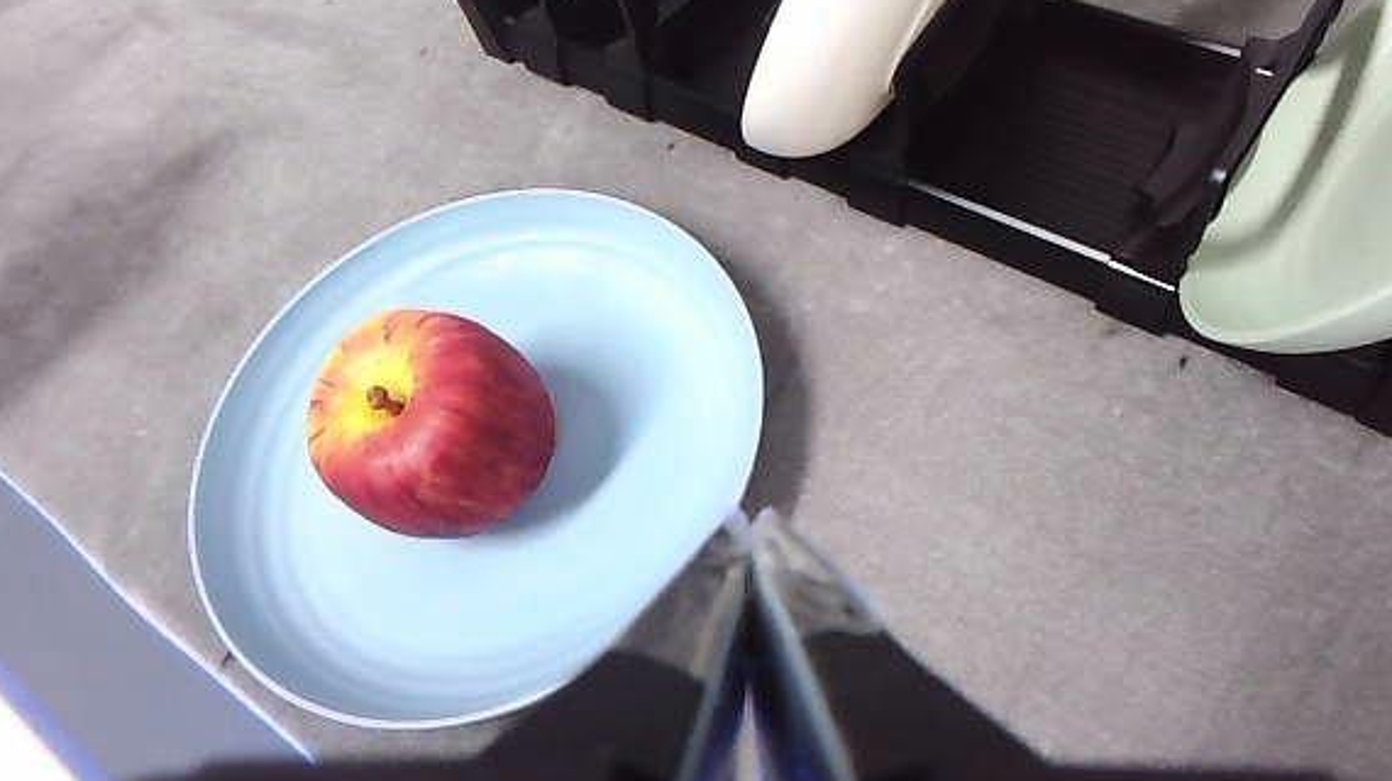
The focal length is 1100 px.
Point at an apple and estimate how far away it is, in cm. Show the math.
Location: (431, 418)
Edges: (320, 370), (541, 480)
Size in the image = √((541 - 320)² + (480 - 370)²) = 247 px
True size ≈ 7.6 cm
Depth = focal length · true size / size in the image = 1100 · 7.6 / 247 = 33.8 cm
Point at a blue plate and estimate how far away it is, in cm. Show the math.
Location: (372, 626)
Edges: (261, 677), (677, 227)
Size in the image = √((677 - 261)² + (677 - 227)²) = 613 px
True size ≈ 20.1 cm
Depth = focal length · true size / size in the image = 1100 · 20.1 / 613 = 36.1 cm
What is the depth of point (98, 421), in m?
0.44
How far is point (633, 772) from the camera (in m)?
0.07
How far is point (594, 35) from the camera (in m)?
0.47
